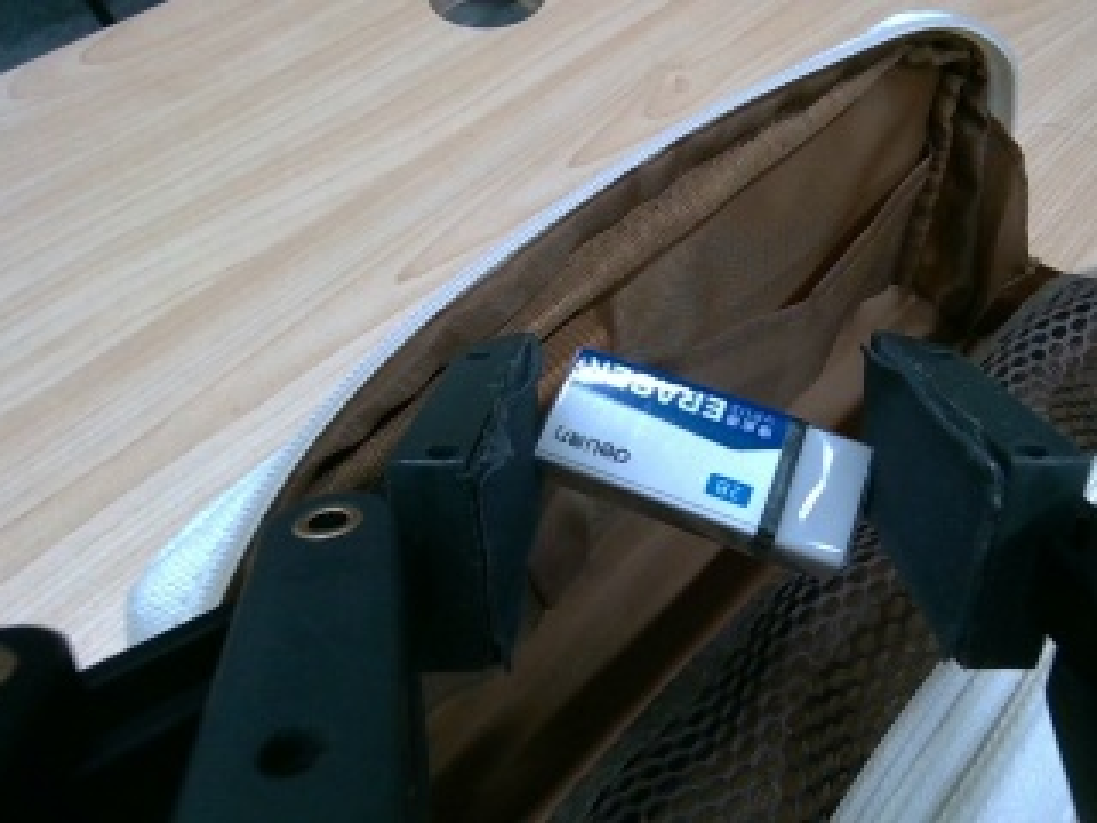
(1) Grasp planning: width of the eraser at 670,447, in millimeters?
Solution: 17 mm
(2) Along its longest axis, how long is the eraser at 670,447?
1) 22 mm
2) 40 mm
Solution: 2
